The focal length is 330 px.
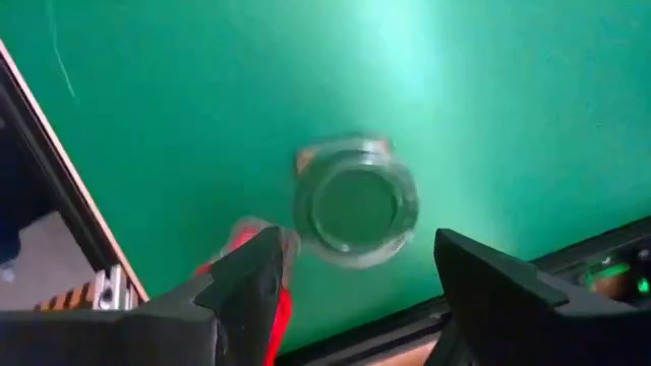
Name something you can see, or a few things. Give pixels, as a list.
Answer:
- red block [245,239]

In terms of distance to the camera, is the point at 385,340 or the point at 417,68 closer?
the point at 417,68

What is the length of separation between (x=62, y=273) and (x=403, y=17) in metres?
0.284

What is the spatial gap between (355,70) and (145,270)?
198 millimetres

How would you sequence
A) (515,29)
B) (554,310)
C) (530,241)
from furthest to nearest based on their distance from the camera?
(530,241) → (515,29) → (554,310)

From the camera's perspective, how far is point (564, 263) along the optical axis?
0.732 feet

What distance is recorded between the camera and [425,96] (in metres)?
0.208

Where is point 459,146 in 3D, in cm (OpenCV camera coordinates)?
(8.4, -2.5, 21.5)

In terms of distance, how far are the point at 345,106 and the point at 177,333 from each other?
0.178m

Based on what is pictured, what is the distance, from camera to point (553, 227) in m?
0.229

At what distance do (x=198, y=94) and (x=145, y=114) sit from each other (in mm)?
37

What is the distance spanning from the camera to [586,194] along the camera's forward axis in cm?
22.4

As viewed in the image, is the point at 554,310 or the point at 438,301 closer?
the point at 554,310

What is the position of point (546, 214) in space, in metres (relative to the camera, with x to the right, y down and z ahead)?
(0.149, 0.020, 0.227)

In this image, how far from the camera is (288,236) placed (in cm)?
22.6

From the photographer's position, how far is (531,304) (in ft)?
0.206

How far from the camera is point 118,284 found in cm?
22.9

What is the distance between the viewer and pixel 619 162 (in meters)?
0.219
